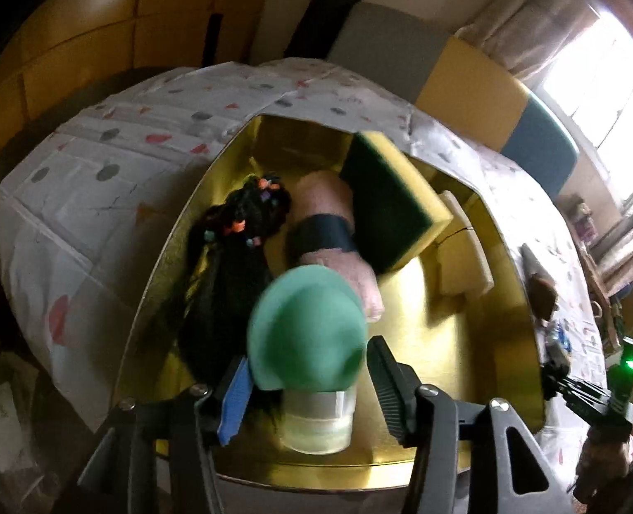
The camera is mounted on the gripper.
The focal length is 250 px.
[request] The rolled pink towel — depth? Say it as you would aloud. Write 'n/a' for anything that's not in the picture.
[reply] sixteen centimetres
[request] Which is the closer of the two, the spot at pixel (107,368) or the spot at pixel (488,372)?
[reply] the spot at pixel (107,368)
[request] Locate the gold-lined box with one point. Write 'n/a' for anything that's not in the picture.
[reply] (462,356)
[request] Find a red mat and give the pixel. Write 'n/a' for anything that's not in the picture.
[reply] n/a
